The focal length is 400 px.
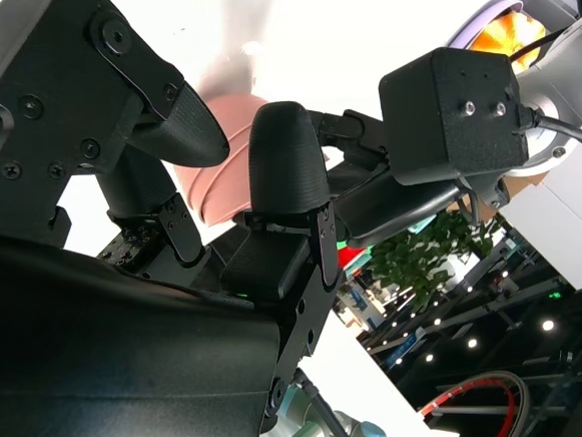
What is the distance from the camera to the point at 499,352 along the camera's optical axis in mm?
4716

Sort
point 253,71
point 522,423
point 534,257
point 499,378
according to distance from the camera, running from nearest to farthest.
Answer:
point 253,71, point 522,423, point 499,378, point 534,257

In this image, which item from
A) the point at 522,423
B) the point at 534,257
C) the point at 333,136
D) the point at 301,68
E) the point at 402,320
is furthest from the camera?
the point at 402,320

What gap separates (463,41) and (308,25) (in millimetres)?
392

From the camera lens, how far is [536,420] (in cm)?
333.3

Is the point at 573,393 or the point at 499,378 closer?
the point at 573,393

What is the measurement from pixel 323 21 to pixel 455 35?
0.392 m

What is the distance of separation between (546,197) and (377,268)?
2006 millimetres

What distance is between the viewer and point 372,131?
29.8 centimetres

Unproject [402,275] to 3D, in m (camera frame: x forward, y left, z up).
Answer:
(3.932, -1.106, -0.564)

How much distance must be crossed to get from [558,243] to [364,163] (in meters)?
2.522

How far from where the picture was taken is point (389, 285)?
410.1 centimetres

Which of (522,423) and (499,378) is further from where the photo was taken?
(499,378)

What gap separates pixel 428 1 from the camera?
0.482 m

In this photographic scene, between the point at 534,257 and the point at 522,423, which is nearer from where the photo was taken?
the point at 522,423

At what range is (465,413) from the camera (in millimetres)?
4300

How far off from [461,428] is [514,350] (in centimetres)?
110.8

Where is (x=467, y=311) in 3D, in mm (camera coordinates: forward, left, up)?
(5454, -2447, -1287)

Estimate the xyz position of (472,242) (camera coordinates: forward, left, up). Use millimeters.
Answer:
(4041, -1860, -242)

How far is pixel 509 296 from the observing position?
203.95 inches

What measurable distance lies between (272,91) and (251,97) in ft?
0.211

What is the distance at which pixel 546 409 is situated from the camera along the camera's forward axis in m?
3.347

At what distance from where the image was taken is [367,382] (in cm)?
195.1
